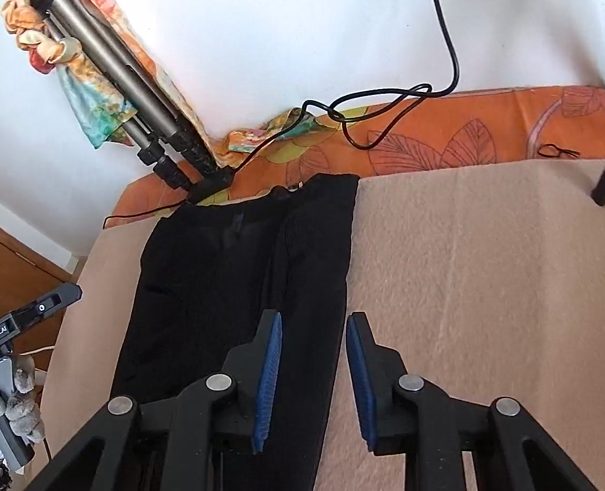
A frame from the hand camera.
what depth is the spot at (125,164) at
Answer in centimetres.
48.4 cm
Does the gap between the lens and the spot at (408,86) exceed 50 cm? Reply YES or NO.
NO
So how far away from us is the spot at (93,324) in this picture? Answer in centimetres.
35.0 cm
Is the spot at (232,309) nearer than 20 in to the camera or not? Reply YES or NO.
YES
